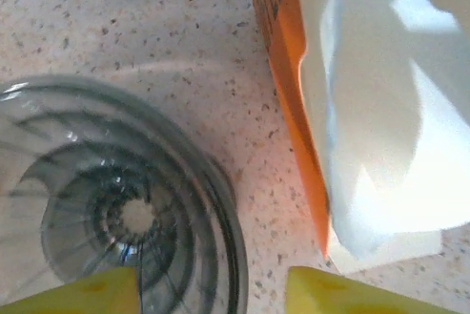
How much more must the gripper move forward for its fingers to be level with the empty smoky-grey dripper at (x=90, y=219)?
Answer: About 6.7 cm
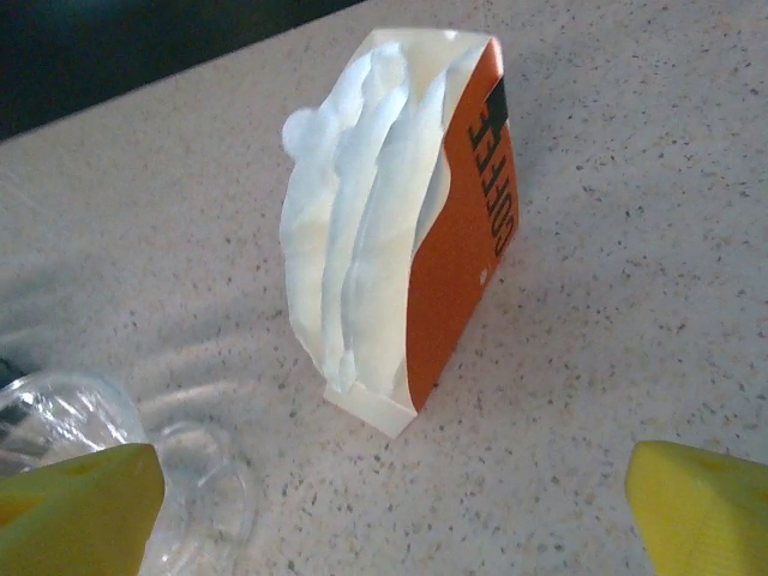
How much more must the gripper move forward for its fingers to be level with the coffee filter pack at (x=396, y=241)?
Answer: About 8.8 cm
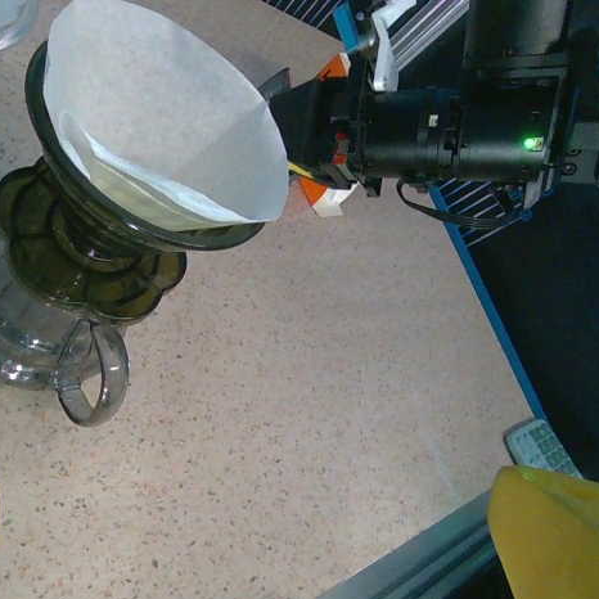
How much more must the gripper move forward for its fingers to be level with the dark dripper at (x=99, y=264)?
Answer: About 15.4 cm
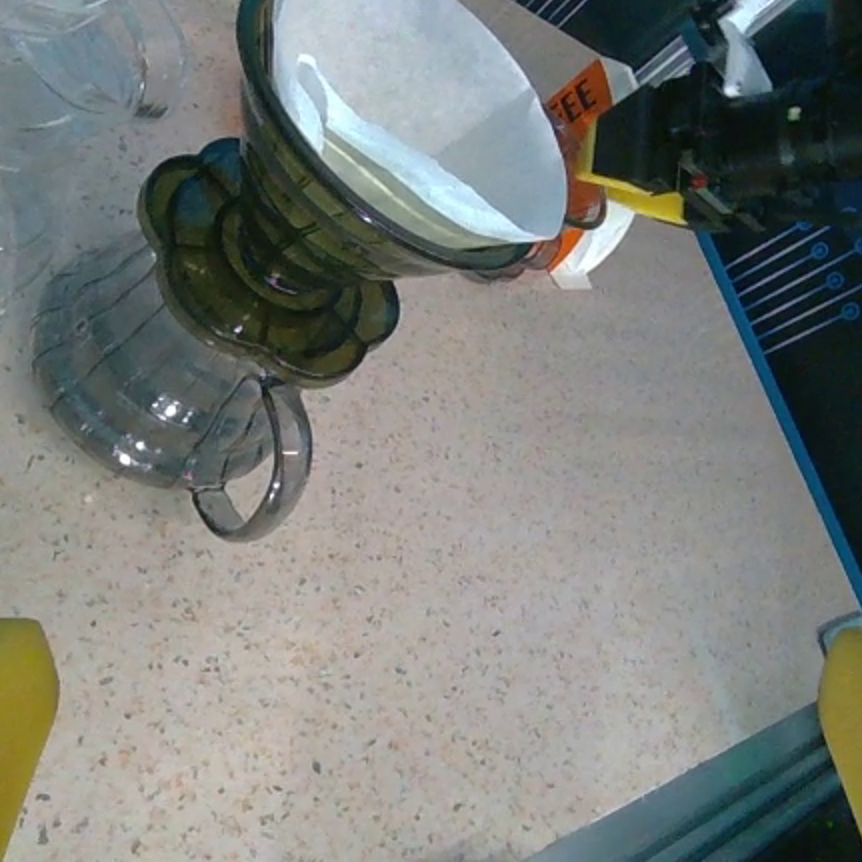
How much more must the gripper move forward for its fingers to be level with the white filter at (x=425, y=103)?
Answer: About 20.1 cm
